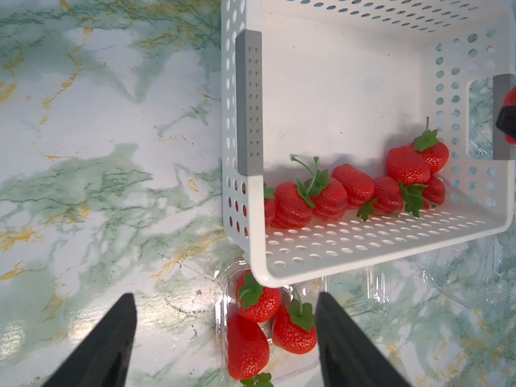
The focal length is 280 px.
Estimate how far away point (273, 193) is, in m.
0.24
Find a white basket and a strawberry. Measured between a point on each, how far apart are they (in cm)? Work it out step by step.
White basket: pixel (354, 51), depth ≈ 30.2 cm
Strawberry: pixel (258, 298), depth ≈ 22.7 cm
Difference in the image plane ≈ 24.3 cm
Depth difference = 30.2 − 22.7 = 7.5 cm
Distance = √(difference in the image plane² + depth difference²) = √(24.3² + 7.5²) = 25.4 cm
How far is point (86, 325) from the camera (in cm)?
20.6
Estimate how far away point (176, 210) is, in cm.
23.1
